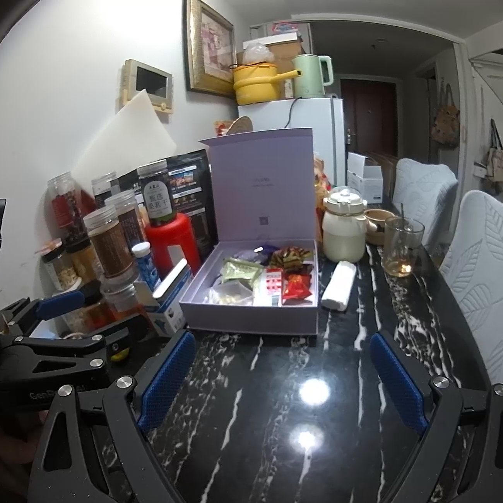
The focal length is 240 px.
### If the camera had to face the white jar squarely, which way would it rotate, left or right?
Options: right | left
right

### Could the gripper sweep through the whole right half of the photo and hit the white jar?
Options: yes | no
yes

